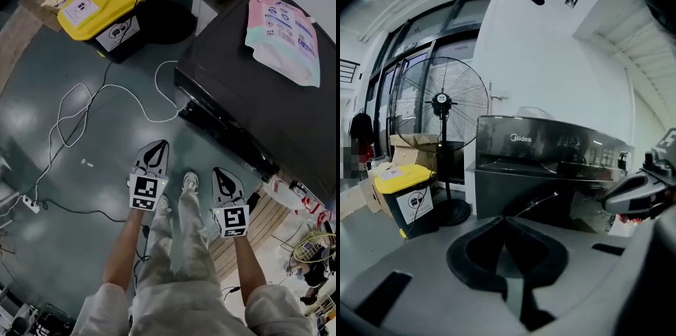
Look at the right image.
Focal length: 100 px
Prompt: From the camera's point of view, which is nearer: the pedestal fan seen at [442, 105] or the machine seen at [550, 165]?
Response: machine

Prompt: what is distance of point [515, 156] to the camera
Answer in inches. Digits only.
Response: 8.9

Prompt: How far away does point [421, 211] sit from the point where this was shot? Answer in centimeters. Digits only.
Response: 52.6

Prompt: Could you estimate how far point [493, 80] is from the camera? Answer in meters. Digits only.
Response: 0.781

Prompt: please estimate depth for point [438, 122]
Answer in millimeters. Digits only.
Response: 1129

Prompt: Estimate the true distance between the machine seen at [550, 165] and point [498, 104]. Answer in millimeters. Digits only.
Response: 891

